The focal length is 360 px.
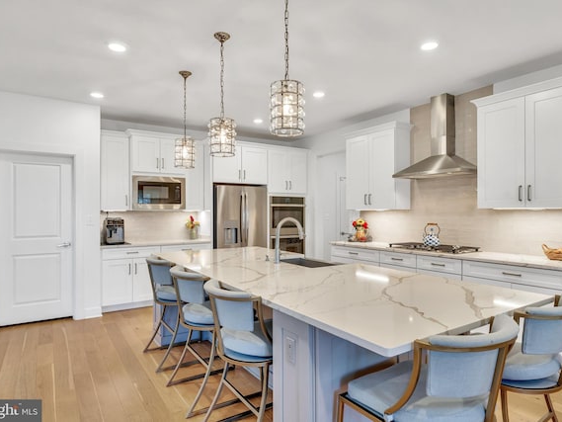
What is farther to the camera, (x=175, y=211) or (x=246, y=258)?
(x=175, y=211)

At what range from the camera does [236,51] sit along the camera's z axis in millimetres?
3058

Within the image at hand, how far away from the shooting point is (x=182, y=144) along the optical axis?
3.59m

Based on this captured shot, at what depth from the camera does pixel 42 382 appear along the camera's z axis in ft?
9.26

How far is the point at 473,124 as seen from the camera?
13.0 feet

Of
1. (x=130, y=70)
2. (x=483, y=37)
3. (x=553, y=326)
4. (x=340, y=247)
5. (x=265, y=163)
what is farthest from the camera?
(x=265, y=163)

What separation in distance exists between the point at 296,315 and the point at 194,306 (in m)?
1.27

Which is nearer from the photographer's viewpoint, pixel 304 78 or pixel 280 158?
pixel 304 78

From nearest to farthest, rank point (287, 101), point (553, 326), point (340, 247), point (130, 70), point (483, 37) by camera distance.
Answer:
1. point (553, 326)
2. point (287, 101)
3. point (483, 37)
4. point (130, 70)
5. point (340, 247)

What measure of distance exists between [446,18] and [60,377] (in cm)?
393

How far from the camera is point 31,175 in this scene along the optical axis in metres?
4.37

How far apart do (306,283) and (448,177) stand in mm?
2843

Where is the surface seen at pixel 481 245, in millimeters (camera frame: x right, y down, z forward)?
(2165, 373, 3884)

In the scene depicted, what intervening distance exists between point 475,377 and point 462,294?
78cm

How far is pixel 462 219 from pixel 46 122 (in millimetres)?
4916

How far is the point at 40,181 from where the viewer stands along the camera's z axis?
4420 mm

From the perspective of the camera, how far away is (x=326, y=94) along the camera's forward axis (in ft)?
13.7

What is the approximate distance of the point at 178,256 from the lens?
3.39m

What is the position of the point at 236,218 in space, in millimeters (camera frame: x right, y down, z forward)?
(-675, 120, 5584)

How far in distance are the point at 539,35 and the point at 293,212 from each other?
13.6 ft

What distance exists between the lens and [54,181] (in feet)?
14.7

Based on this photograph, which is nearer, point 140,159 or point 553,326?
point 553,326

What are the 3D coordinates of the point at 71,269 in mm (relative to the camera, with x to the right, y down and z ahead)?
(-2592, 722, 4582)
